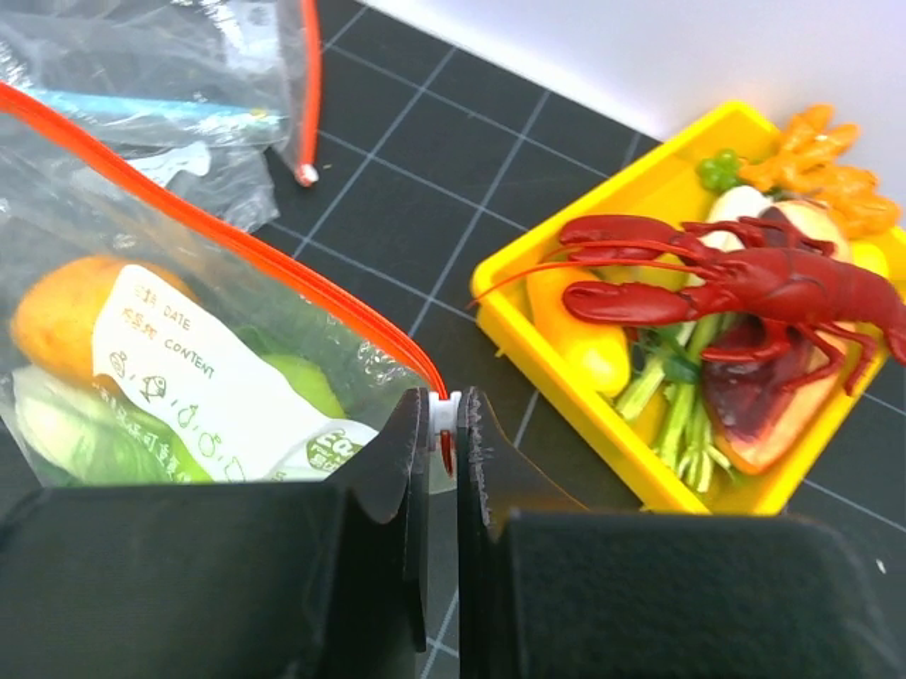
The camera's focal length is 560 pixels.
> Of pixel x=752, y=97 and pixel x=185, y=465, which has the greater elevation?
pixel x=185, y=465
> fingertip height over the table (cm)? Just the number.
23.1
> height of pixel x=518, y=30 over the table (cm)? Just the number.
2.9
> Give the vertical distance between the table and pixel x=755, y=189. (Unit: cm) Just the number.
4.2
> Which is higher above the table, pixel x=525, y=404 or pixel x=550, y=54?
pixel x=550, y=54
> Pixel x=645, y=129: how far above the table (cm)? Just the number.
0.0
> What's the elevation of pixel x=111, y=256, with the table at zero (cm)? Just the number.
18.1
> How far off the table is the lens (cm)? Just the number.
37.0
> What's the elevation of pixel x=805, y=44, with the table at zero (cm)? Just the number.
12.4
